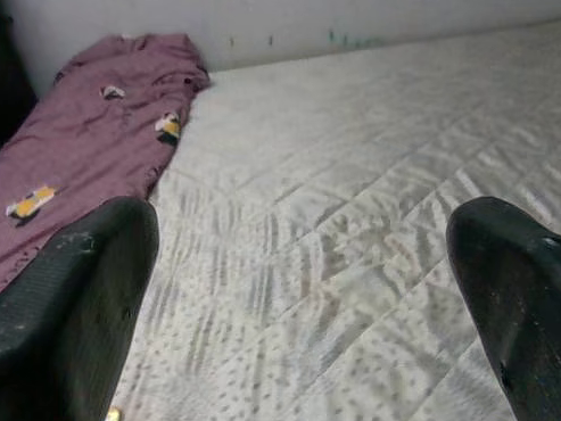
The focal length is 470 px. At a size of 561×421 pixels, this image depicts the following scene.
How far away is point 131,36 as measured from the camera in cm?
132.3

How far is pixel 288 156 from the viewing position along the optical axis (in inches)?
34.34

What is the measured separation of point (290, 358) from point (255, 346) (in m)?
0.04

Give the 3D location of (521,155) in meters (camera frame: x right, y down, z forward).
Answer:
(0.398, -0.091, 0.764)

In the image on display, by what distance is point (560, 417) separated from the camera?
0.07 metres

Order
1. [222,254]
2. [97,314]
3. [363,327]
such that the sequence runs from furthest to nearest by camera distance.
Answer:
[222,254], [363,327], [97,314]

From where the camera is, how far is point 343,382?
47.2 cm

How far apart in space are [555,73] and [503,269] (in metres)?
1.12

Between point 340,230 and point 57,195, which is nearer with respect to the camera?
point 340,230

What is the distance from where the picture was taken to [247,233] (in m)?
0.70

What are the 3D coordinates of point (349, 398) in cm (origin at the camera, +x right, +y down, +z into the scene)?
(6.7, 18.4, 45.8)

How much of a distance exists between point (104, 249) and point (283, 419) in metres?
0.43

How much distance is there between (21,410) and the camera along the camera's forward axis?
58 millimetres

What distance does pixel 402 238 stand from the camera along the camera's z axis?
636mm

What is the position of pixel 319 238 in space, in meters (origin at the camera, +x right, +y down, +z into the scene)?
(0.055, 0.040, 0.663)

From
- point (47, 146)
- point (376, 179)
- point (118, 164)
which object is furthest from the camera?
point (47, 146)

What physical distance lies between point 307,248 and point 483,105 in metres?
0.54

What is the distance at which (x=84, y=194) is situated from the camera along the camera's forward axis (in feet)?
2.72

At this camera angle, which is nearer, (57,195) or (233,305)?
(233,305)

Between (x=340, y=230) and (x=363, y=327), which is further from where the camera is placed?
(x=340, y=230)

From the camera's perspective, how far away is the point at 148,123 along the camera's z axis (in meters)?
1.03

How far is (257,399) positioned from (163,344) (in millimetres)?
143

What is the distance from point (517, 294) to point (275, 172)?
76.3 cm
